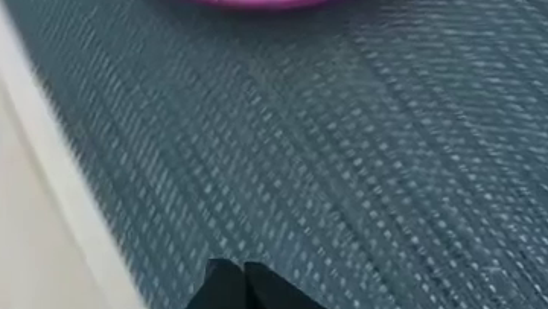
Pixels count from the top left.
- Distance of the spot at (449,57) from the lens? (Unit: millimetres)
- 251 millimeters
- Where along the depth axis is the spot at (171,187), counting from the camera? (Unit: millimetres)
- 235 millimeters
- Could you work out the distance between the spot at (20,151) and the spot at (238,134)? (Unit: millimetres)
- 116 millimeters
